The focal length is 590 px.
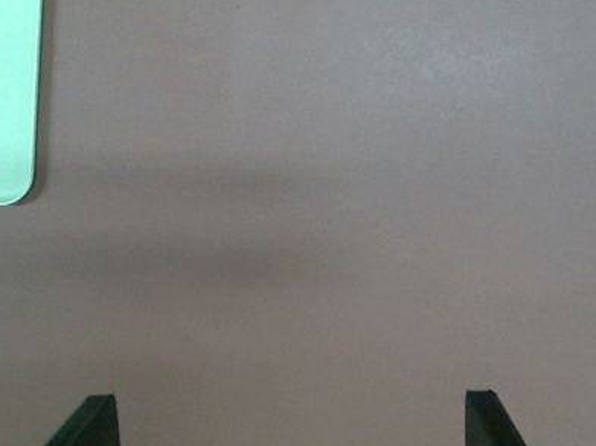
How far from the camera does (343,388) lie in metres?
0.660

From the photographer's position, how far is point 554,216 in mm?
609

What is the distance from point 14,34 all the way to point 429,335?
53.4 centimetres

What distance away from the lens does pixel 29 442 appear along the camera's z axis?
69.3 centimetres

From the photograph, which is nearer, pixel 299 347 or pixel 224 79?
pixel 224 79

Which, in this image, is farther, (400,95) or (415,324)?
(415,324)

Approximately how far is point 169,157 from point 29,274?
0.201 m

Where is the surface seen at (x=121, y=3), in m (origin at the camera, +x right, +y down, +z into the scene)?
(-0.178, -0.222, 0.592)

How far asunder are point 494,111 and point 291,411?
15.45 inches

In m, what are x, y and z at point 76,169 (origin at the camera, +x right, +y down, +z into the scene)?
(-0.231, -0.057, 0.628)

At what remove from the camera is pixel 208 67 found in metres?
0.599

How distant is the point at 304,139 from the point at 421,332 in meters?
0.245

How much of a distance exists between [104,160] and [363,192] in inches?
10.74

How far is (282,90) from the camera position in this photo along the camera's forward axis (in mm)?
600

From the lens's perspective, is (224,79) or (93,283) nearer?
(224,79)

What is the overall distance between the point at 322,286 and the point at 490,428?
20.15 inches

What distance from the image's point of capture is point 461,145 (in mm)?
600

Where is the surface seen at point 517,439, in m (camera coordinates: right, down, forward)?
(0.046, 0.045, 0.124)

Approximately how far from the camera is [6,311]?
26.12 inches

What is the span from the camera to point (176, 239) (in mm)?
637

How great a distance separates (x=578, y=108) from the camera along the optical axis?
1.921 ft
